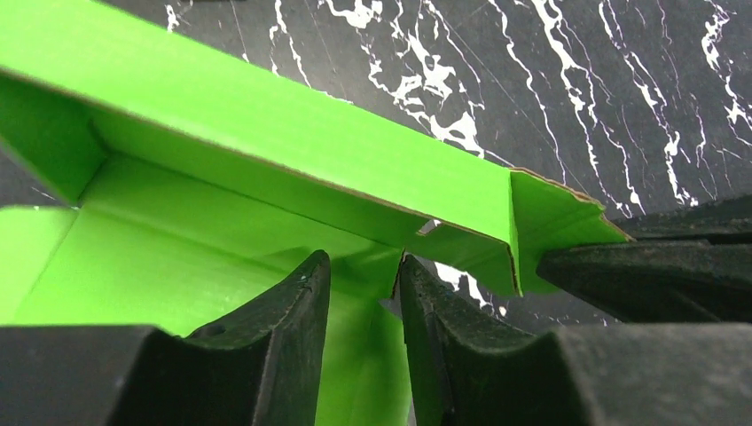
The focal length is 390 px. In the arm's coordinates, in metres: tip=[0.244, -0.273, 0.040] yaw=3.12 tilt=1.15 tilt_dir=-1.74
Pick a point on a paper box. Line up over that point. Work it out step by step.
Paper box: pixel (225, 172)
Where the gripper would land: (362, 262)
Offset right in the image ≈ -0.053 m
Offset up in the image ≈ 0.030 m
Image right, in the arm's axes = (cos(yaw), sin(yaw)) = (cos(3.12), sin(3.12)) = (-1.000, 0.022)
Image up, in the arm's axes = (-sin(yaw), cos(yaw)) = (-0.022, -1.000)
Move = offset right · image right + offset up · image up = -0.053 · (-1.000, 0.022) + 0.030 · (-0.022, -1.000) = (0.052, -0.031) m
Goal = tip + move = (0.244, -0.273) + (0.052, -0.031) = (0.296, -0.304) m
Distance to move = √(0.052² + (-0.031)²) = 0.061 m
Lined up already (within 0.02 m)? 0.061 ≥ 0.02, so no
